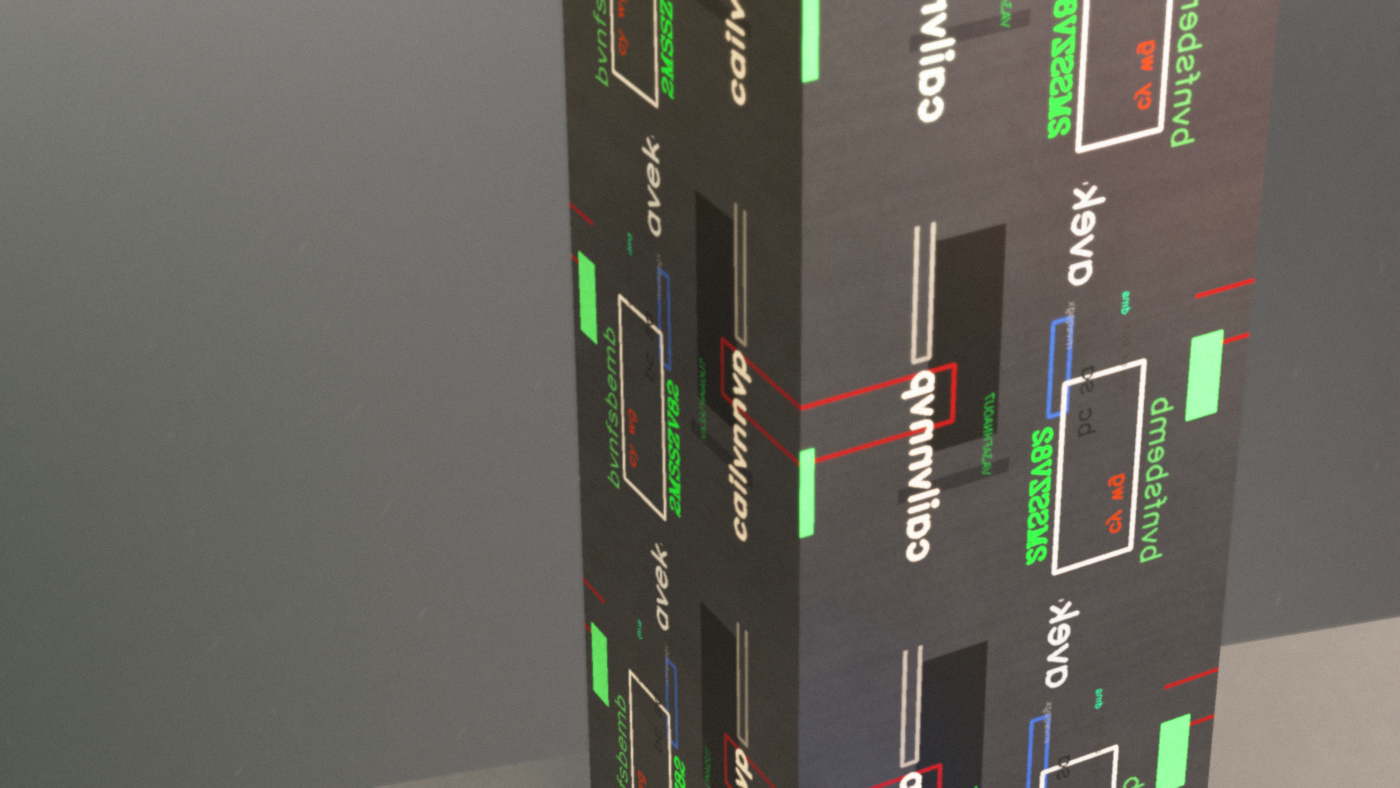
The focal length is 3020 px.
the surface at <1282, 256> depth (from camera) (cm): 267.6
depth difference (the surface at <377, 203> farther than the surface at <759, 391>) (cm): 238.2
estimated depth of the surface at <359, 476> (cm): 237.0
line length the surface at <1226, 720> to the surface at <377, 203> (cm): 229.0
farthest of the surface at <1226, 720> and the surface at <677, 306>: surface at <1226, 720>
depth reading for the surface at <1035, 313> (cm): 40.8
